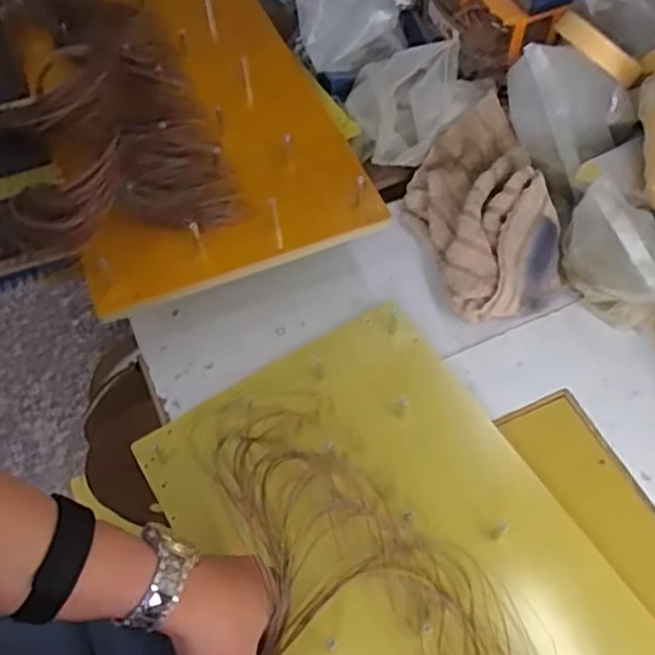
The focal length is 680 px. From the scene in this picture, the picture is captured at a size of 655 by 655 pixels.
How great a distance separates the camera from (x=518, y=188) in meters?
0.682

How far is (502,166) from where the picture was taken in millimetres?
725

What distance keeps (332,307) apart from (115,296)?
221mm

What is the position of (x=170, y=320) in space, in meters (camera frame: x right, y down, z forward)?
(-0.162, -0.007, 0.713)

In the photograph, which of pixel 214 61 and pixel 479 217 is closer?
pixel 479 217

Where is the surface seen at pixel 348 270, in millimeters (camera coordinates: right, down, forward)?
(24, -62, 754)

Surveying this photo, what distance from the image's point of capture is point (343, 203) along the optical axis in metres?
0.690

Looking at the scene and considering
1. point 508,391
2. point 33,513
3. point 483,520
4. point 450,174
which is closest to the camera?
point 33,513

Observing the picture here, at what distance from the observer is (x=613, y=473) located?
2.007 feet

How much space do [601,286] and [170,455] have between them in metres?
0.440

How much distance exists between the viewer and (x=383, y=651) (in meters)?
0.524

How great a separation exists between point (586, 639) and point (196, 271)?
462 millimetres

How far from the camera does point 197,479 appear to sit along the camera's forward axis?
61.0 centimetres

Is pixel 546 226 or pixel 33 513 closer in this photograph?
pixel 33 513

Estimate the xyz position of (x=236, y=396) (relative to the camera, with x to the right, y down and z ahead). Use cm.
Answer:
(-8.4, 6.4, 62.9)

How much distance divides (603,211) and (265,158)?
34.5 cm

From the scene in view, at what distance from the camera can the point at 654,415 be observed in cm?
64.2

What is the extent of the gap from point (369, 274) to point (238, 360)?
17.1 centimetres

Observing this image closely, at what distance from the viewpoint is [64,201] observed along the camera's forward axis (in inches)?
23.04

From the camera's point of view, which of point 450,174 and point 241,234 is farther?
point 450,174

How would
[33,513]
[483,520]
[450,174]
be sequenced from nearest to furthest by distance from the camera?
[33,513] < [483,520] < [450,174]

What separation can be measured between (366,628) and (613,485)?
0.259 m

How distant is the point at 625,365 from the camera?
2.193 feet
